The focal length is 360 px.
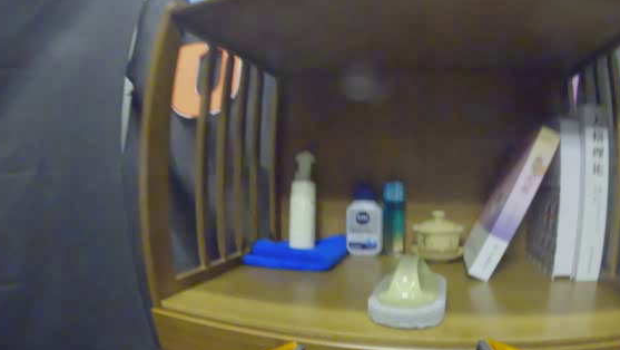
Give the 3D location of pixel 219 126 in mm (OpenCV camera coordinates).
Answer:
(-134, -82, 509)

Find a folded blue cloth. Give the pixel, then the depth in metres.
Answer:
[296,253], 0.522 metres

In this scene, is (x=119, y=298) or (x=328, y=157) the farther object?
(x=119, y=298)

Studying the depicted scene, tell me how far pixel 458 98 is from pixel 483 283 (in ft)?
1.201

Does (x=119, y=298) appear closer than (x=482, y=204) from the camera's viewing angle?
No

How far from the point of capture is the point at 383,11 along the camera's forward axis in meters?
0.368

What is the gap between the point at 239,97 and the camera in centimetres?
54.9

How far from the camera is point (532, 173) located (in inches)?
15.27

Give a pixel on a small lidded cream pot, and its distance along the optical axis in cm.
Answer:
(440,234), 50.7 cm

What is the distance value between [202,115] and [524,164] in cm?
43.3

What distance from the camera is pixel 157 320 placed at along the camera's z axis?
35.0 centimetres

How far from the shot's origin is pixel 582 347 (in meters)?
0.203

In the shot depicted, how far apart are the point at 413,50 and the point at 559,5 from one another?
246mm

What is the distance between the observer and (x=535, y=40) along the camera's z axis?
37.6 centimetres

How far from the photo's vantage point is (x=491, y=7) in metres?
0.316

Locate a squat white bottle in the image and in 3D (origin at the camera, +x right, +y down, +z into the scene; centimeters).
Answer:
[364, 223], at (8.9, 9.1, 58.2)

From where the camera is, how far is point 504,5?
0.303 metres

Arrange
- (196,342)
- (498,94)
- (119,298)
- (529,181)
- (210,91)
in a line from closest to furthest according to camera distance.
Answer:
1. (196,342)
2. (529,181)
3. (210,91)
4. (498,94)
5. (119,298)

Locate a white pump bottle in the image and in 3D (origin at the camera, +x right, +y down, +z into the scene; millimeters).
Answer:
[301,202], at (-16, 53, 614)

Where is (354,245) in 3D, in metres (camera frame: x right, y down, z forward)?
(0.073, 0.136, 0.589)

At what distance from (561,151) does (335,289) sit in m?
0.357

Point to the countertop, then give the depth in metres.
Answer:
(560, 308), 0.281 metres
